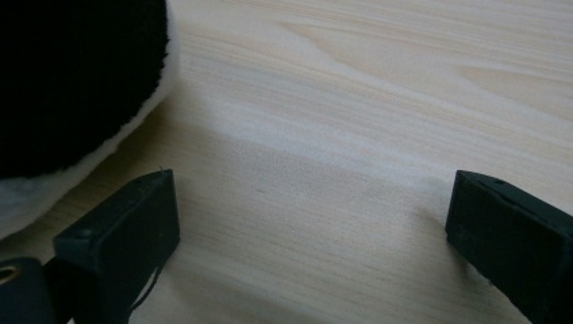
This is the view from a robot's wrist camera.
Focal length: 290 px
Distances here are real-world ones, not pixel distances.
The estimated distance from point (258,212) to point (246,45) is 3.3 inches.
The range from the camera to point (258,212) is 4.0 inches.
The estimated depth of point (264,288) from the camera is 3.6 inches.
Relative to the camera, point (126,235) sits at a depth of 2.4 inches.
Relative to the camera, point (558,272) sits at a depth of 2.1 inches.
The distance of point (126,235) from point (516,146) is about 5.3 inches.
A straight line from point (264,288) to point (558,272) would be 2.8 inches long.
